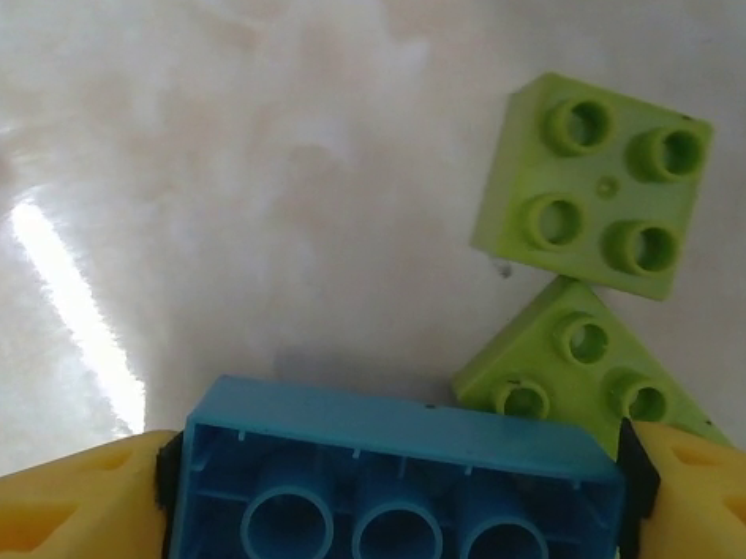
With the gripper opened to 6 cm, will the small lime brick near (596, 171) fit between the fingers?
yes
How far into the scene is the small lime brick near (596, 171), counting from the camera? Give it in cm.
10.6
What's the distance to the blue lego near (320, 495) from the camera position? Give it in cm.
8.3
